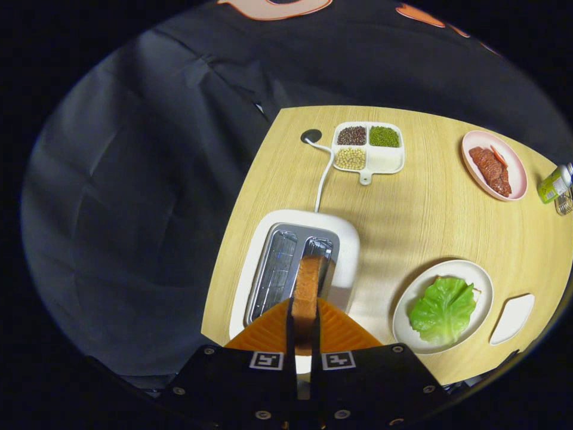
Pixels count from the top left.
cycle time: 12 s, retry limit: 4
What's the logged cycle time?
12 s

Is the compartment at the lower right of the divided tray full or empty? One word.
Empty

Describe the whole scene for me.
A gripper with orange fingers is holding a brown slice that looks like bread over a white toaster on a light wood table. Around it are a plate of green lettuce, a pinkish dish with reddish-brown food, and a divided tray with beans or grains in three of its sections. Dark fabric covers the area beside the table.

Okay, point <243, 155> versus point <336, 289>: which one's closer to the camera?
point <336, 289>

distance from camera to the light wooden table at <430, 209>? No need to be exact.
around 0.30 m

does the white two-slot toaster at <347, 239> exceed 0.076 m in distance from the camera
yes

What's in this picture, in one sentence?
A wrist-camera view of a gripper holding a bread-like slice above a toaster on a wooden table set with several dishes of food.

